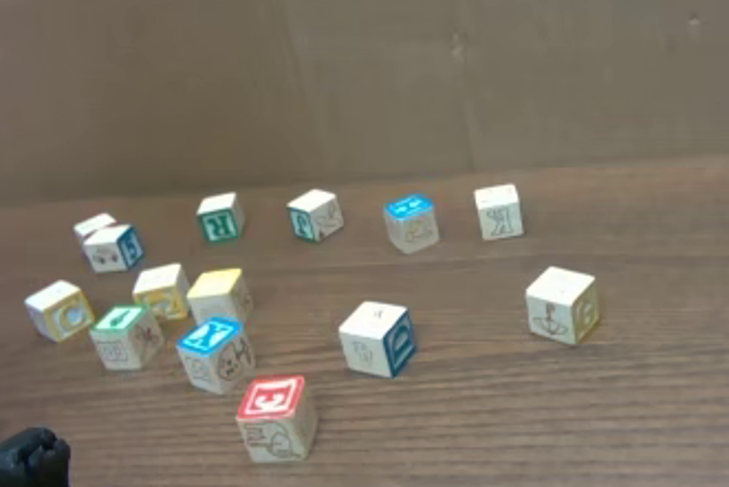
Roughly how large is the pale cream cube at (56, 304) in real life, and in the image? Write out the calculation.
Physical size ≈ 3.9 cm
Edges: (47, 286), (71, 335)
Size in the image = √((71 − 47)² + (335 − 286)²) = 55 px
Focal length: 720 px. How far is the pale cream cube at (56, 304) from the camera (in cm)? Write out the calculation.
Depth = focal length × physical size / size in the image = 720 × 3.9 / 55 = 51.1 cm
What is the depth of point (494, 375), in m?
0.390
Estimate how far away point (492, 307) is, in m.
0.450
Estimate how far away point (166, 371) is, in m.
0.452
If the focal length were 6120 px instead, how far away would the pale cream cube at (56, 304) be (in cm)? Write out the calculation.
Depth = focal length × physical size / size in the image = 6120 × 3.9 / 55 = 434.0 cm
